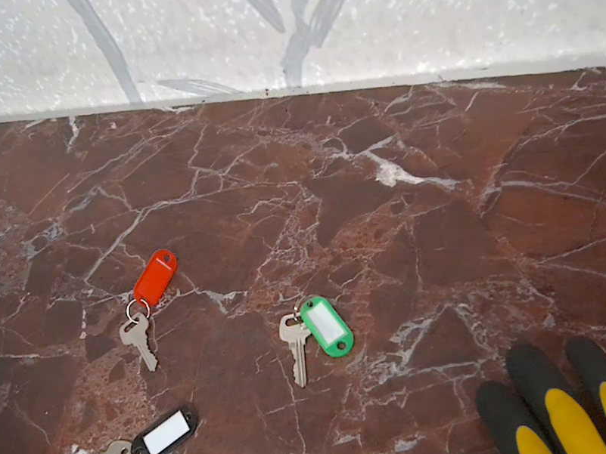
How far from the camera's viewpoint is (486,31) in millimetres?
468

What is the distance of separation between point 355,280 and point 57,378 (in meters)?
0.244

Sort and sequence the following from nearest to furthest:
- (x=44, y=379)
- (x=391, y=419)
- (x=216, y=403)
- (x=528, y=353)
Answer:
(x=528, y=353)
(x=391, y=419)
(x=216, y=403)
(x=44, y=379)

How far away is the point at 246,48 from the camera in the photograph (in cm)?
53.7

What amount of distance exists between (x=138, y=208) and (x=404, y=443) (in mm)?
316

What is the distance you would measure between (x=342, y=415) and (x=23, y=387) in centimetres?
26.1

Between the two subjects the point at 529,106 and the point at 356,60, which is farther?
the point at 356,60

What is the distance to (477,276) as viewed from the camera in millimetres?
345

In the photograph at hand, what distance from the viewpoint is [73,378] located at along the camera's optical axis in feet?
1.259

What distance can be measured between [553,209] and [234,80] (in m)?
0.352

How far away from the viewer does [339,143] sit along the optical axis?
457mm

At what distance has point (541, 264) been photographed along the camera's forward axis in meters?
0.337

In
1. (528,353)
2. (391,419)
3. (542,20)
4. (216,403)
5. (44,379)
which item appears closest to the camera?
(528,353)

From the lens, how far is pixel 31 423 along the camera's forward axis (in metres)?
0.369

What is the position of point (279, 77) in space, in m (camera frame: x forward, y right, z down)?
(0.551, -0.026, -0.144)

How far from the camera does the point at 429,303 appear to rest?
1.122 ft

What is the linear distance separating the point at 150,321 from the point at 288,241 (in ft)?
0.408

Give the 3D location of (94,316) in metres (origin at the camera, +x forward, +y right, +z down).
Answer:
(0.416, -0.175, 0.072)

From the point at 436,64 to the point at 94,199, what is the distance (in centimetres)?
35.3

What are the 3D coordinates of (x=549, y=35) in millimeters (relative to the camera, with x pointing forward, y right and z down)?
(459, 211, -151)

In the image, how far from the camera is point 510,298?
0.330m

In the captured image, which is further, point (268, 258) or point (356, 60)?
point (356, 60)

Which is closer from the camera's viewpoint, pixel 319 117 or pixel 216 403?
pixel 216 403
